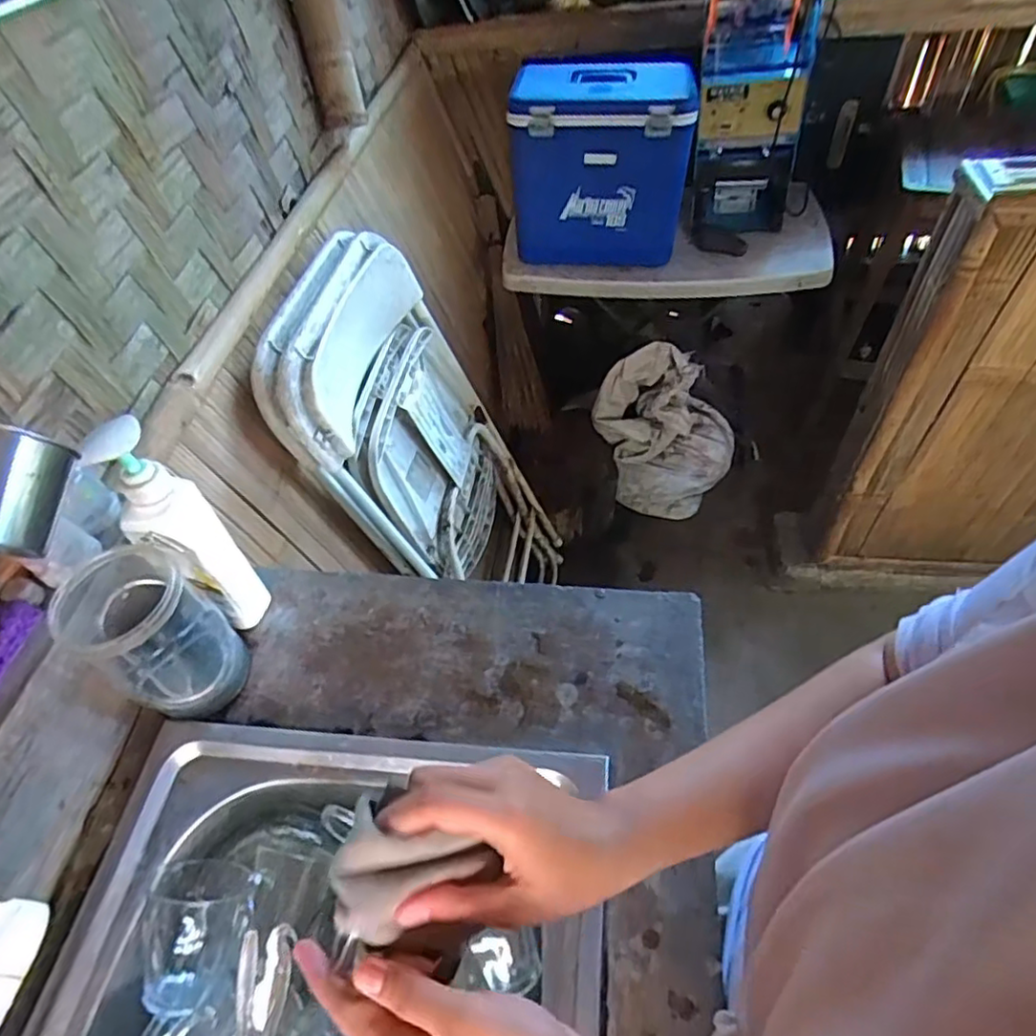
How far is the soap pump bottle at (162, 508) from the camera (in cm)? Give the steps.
Edges: (90, 432), (258, 624)
Physical size ≈ 22.4 cm
Size in the image = √((258 − 90)² + (624 − 432)²) = 255 px
Focal length ≈ 640 px
Distance from the camera = focal length × physical size ÷ size in the image = 640 × 22.4 ÷ 255 = 56.2 cm
